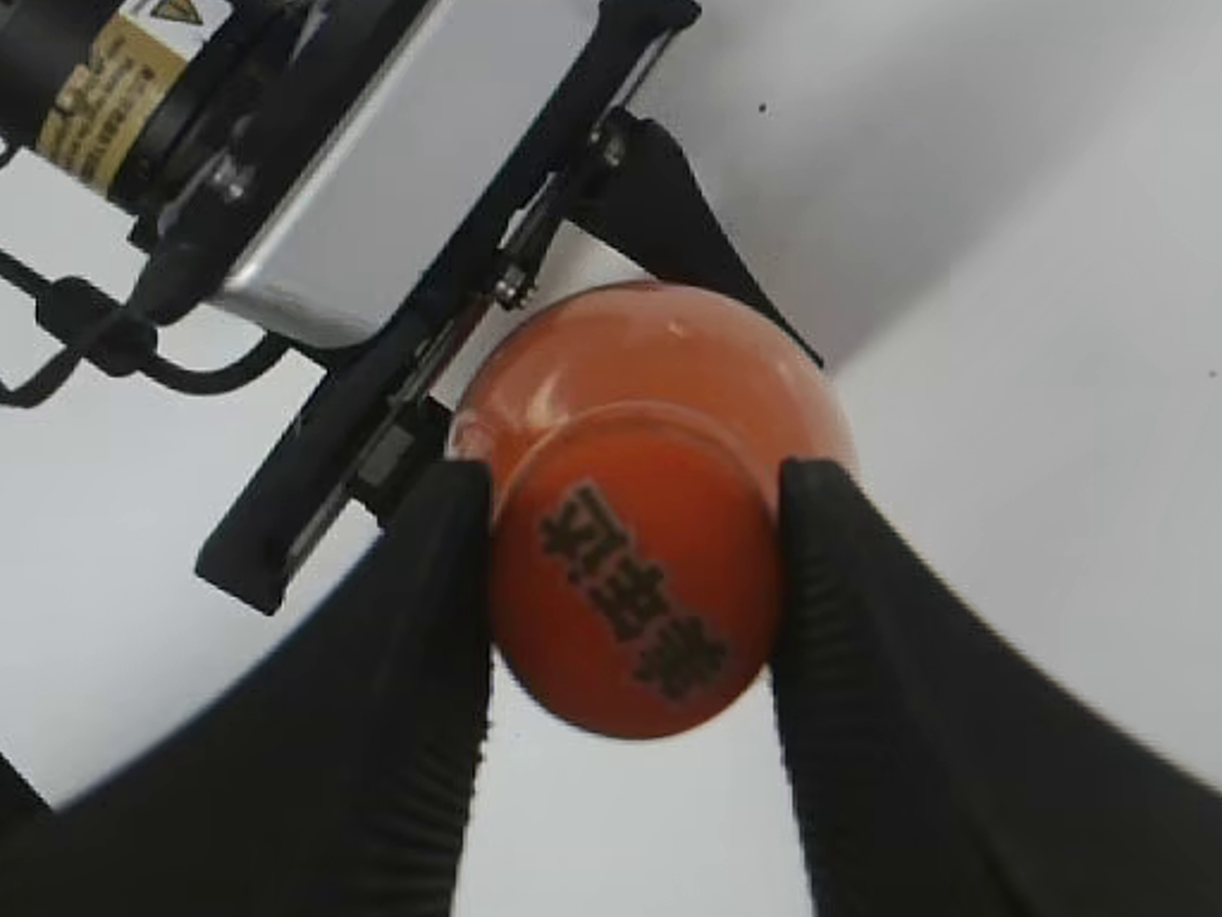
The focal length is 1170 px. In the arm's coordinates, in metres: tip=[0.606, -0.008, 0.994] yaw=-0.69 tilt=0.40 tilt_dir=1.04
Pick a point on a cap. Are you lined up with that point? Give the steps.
Cap: at (633, 583)
Spot straight below the gripper: (638, 553)
Offset right in the picture ≈ 0.000 m
Offset up in the picture ≈ 0.000 m
Picture right, in the arm's axes = (cos(yaw), sin(yaw)) = (cos(-0.69), sin(-0.69)) = (0.771, -0.637)
Picture up, in the arm's axes = (-sin(yaw), cos(yaw)) = (0.637, 0.771)
Move = offset right × picture right + offset up × picture up = 0.000 × (0.771, -0.637) + 0.000 × (0.637, 0.771) = (0.000, 0.000) m
New position = tip + move = (0.606, -0.008) + (0.000, 0.000) = (0.606, -0.008) m
Length of the move = √(0.000² + 0.000²) = 0.000 m
Lined up (within 0.02 m)? 0.000 < 0.02, so yes
